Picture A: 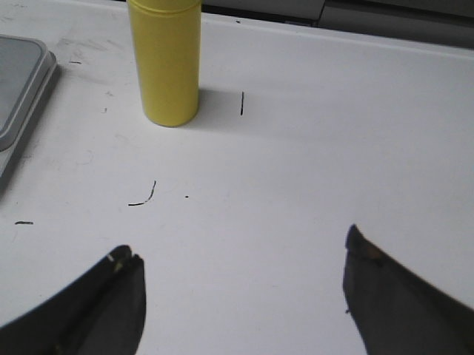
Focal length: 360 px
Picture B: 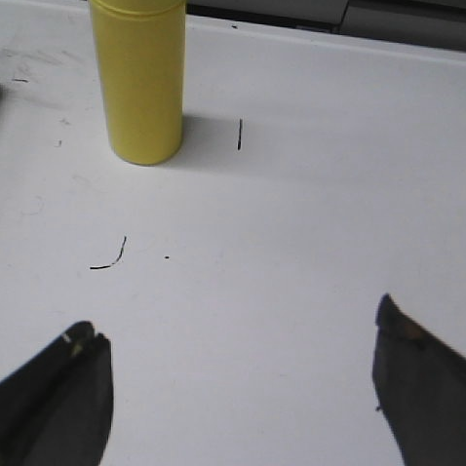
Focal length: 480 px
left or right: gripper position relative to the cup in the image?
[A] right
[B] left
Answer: A
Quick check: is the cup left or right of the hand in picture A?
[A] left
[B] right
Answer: A
